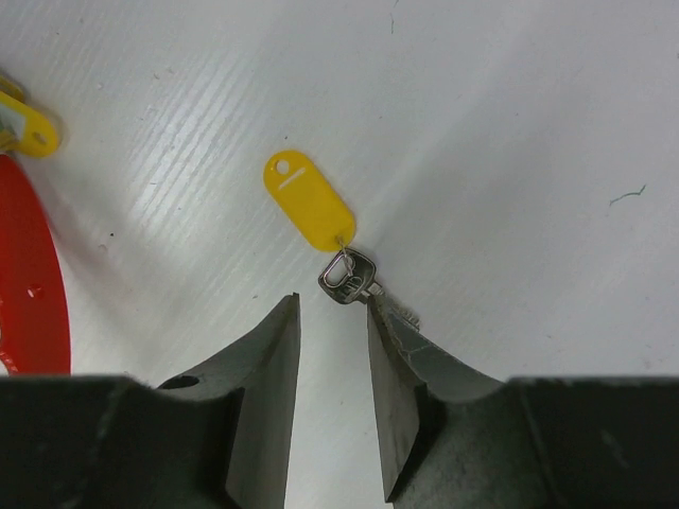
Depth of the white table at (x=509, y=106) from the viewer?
~0.173 m.
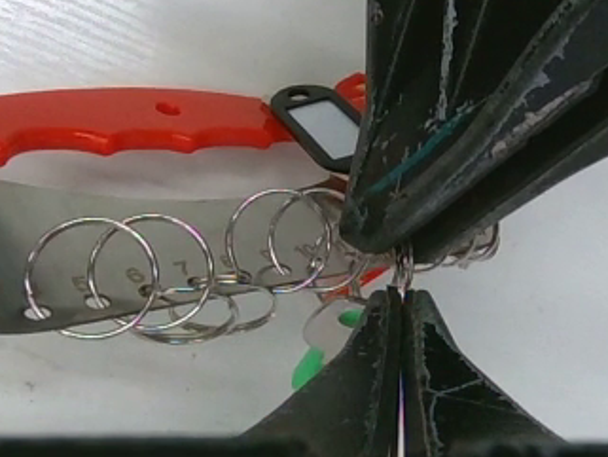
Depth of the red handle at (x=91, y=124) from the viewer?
~0.181 m.
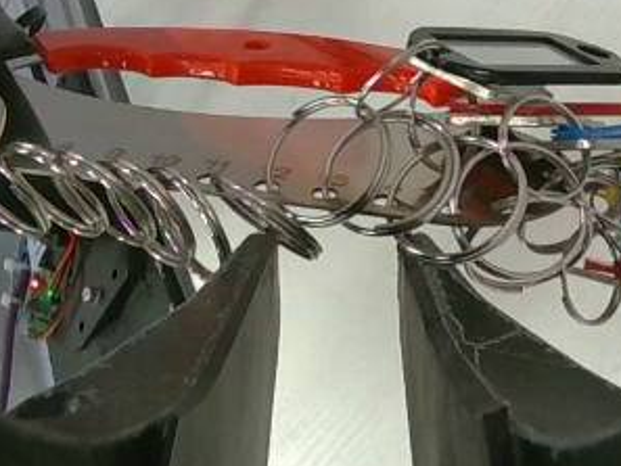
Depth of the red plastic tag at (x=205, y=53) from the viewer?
~0.177 m.
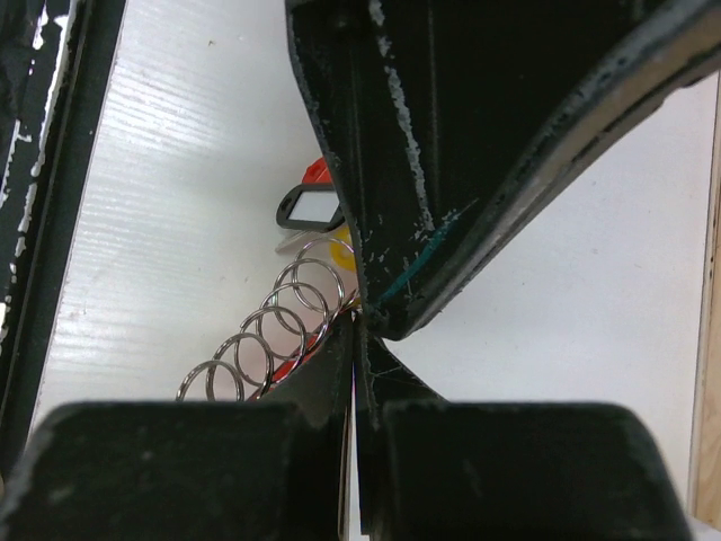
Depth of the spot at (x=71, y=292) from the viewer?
~0.167 m.
